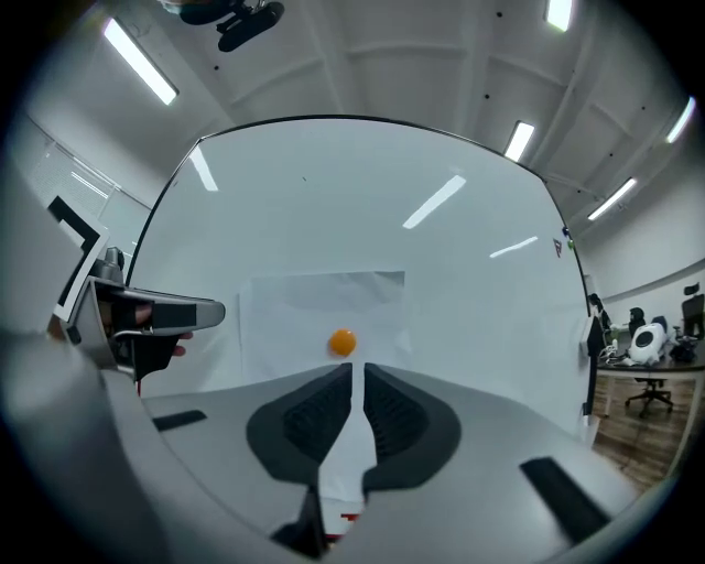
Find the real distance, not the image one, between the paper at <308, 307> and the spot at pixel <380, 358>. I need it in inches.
4.2 in
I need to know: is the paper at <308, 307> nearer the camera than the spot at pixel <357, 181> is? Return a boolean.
true
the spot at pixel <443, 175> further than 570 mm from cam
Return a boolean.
false
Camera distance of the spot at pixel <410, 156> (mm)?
296 mm
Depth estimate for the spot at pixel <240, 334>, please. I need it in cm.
18.7 cm
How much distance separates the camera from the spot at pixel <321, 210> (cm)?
24.2 cm
